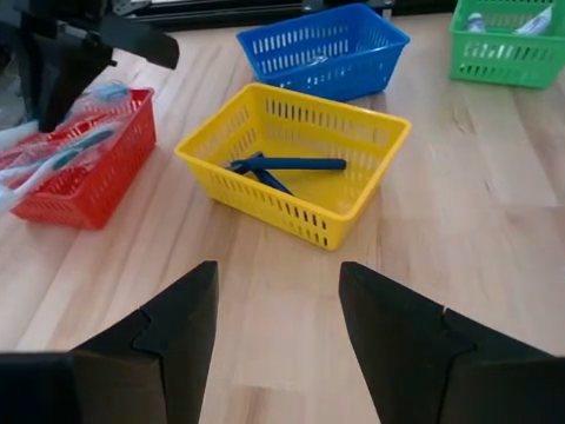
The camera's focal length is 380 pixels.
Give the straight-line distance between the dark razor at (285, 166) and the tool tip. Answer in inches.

8.9

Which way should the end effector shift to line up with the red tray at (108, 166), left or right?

left

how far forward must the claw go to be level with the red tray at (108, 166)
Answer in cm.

22.5

